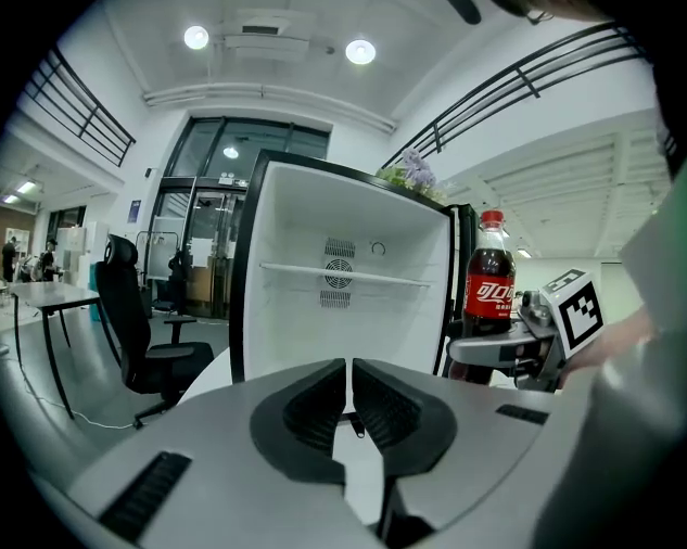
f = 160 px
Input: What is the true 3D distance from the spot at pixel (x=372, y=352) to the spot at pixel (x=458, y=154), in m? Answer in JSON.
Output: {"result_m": 2.362}
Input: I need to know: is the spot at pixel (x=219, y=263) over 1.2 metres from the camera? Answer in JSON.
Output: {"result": true}
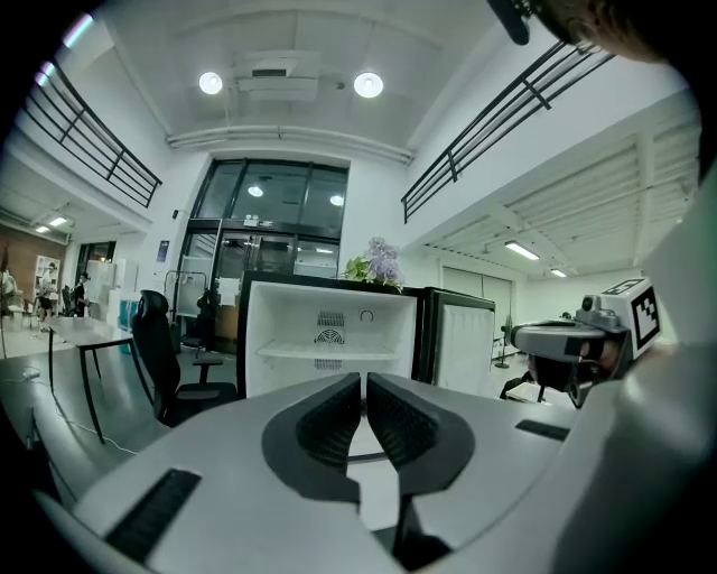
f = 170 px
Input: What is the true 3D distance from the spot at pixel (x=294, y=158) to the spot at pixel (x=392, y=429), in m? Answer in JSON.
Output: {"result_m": 4.697}
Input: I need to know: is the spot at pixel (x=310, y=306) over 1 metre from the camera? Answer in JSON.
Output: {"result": false}
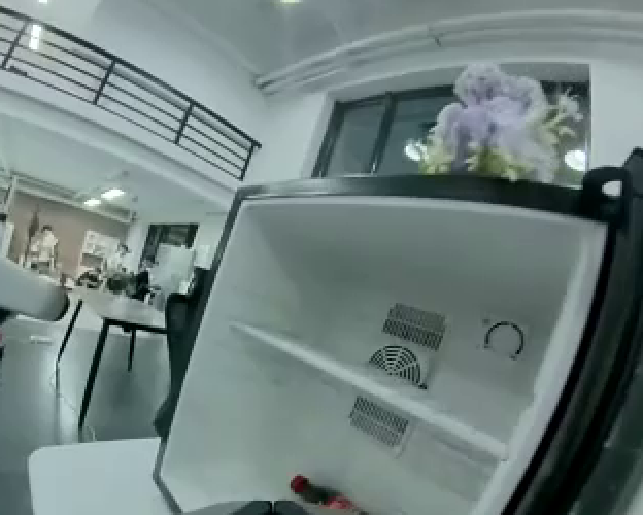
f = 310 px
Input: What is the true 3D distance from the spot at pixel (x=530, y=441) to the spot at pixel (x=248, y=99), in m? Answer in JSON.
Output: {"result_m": 5.769}
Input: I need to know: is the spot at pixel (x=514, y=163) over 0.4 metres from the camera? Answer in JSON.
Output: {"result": false}
